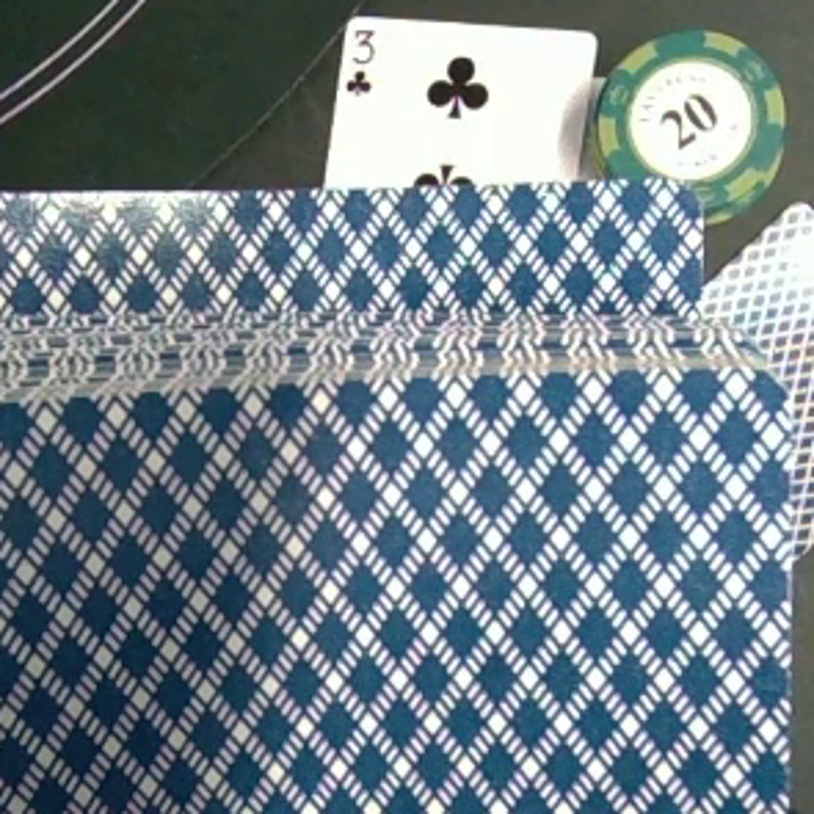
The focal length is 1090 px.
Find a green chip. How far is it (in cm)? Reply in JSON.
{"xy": [691, 111], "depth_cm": 23.8}
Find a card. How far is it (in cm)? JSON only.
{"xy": [445, 106], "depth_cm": 26.8}
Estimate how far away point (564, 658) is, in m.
0.067
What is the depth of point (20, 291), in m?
0.082
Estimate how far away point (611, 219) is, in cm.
8.0
